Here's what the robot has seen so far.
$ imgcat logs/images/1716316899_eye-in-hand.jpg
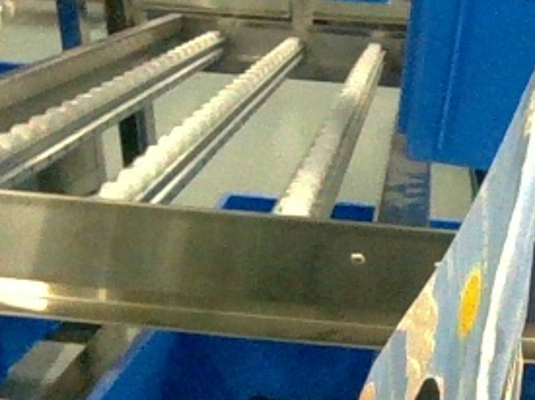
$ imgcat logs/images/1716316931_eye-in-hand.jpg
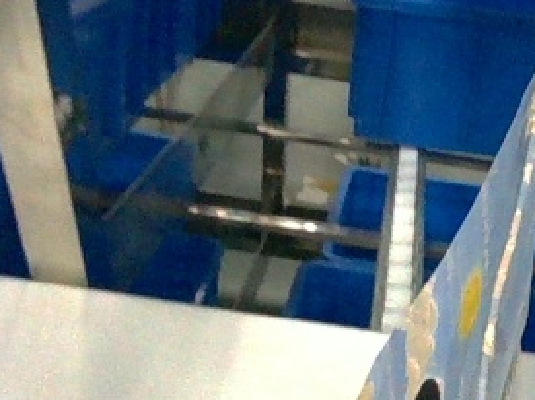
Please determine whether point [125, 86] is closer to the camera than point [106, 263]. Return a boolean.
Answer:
false
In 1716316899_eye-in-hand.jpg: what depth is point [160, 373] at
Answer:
1172 millimetres
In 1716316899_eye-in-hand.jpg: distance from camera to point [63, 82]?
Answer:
1025 millimetres
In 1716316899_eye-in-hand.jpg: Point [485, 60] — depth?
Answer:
624 millimetres
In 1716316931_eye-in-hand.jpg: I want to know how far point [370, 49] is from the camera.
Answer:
838 millimetres
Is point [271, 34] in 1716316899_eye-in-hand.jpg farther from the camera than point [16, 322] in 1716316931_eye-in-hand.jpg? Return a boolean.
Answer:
true
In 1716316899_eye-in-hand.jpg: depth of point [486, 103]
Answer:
639 millimetres
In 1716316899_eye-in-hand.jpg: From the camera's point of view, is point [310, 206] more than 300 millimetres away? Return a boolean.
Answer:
true
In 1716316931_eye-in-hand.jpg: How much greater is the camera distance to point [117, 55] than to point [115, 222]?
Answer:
185 millimetres
